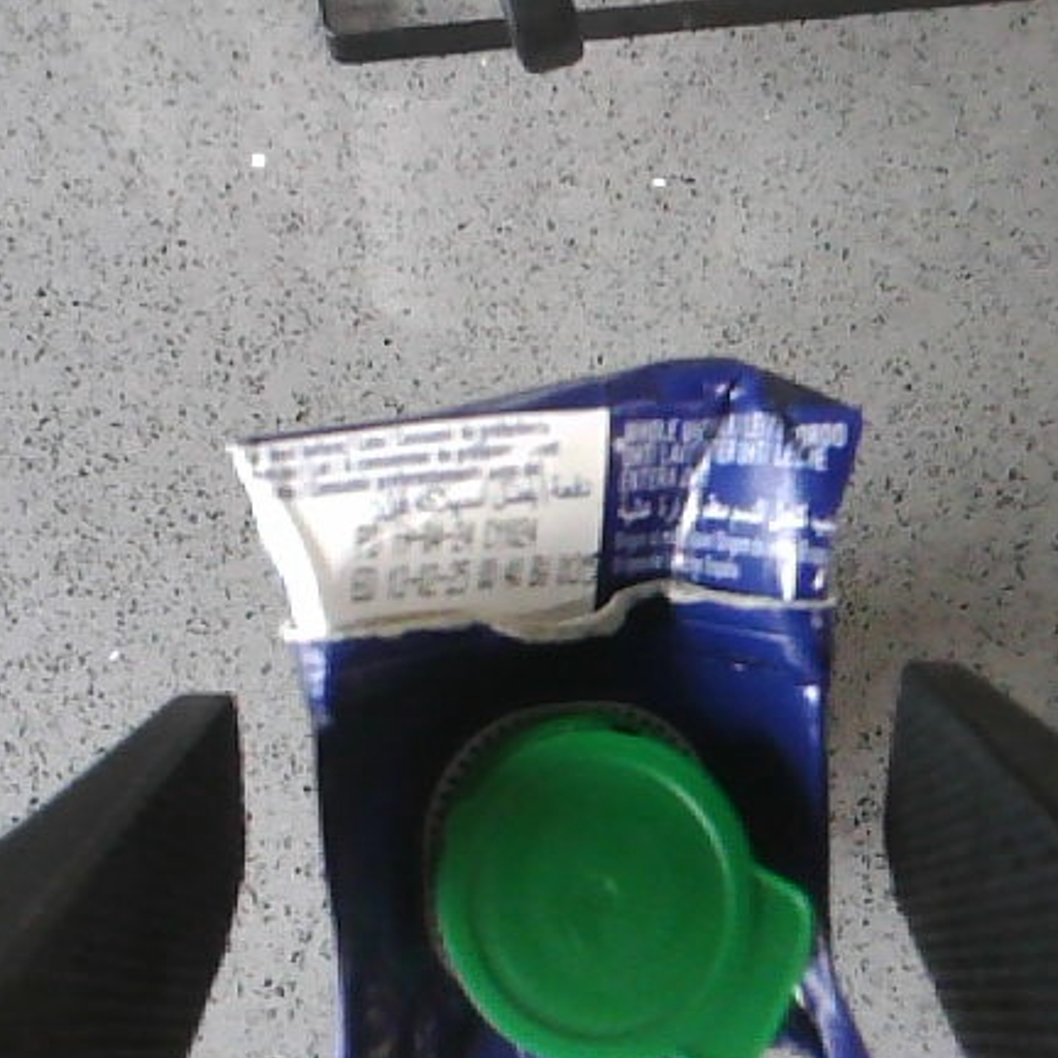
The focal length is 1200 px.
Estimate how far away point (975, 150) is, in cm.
37.5
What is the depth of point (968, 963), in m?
0.10
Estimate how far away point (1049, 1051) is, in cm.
8.5
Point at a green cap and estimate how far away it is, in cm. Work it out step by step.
Pixel: (606, 897)
Endpoints: (481, 1013), (733, 810)
Span in pixels = √((733 − 481)² + (1013 − 810)²) = 324 px
Real span ≈ 3.1 cm
Depth = focal length × real span ÷ span in pixels = 1200 × 3.1 ÷ 324 = 11.5 cm
